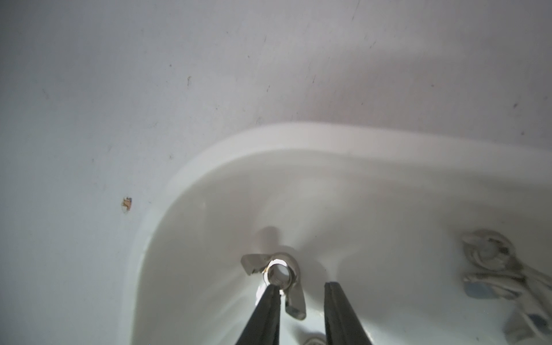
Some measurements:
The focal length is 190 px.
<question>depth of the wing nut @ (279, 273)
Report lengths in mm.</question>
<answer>102 mm</answer>
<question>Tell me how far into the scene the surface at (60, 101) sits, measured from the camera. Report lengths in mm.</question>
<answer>153 mm</answer>
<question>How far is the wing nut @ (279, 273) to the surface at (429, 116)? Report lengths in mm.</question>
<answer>104 mm</answer>
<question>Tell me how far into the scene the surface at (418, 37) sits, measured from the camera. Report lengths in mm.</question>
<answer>93 mm</answer>
